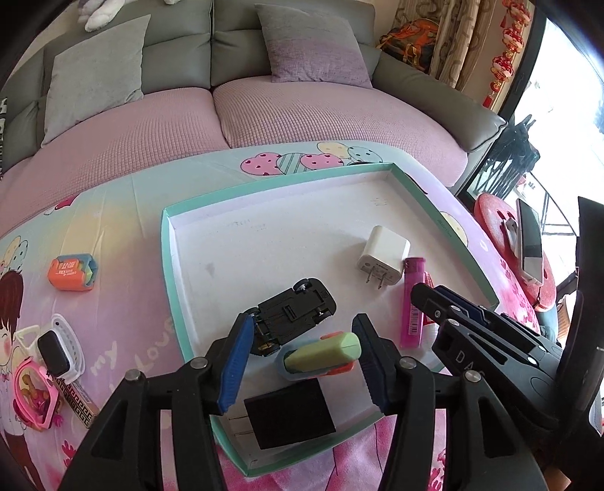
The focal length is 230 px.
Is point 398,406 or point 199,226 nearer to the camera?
point 398,406

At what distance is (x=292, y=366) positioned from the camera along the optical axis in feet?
0.408

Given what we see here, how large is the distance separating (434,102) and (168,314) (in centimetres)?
101.1

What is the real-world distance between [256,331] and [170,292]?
7.0 centimetres

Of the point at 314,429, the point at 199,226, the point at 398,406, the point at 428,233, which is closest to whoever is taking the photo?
the point at 398,406

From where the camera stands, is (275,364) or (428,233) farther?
(428,233)

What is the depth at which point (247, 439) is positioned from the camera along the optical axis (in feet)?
0.414

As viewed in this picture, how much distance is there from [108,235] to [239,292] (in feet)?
0.571

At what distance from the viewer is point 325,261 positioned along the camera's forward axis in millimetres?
215

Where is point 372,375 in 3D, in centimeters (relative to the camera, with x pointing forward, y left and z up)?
(8.2, -2.9, -4.7)

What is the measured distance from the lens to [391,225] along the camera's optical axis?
0.833 feet

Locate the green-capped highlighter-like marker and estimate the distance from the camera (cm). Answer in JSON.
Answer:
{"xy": [321, 354], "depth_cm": 10.6}

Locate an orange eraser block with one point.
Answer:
(72,272)

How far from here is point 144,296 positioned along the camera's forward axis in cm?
17.2

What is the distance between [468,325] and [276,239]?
6.89 inches

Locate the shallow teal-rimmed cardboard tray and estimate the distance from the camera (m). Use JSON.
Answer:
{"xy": [166, 242], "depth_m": 0.176}

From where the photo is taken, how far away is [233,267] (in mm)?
198

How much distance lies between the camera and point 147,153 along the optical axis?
0.988 ft

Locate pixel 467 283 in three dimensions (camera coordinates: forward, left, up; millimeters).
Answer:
(223, -198, -28)

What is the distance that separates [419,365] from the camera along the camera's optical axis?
7.2 cm
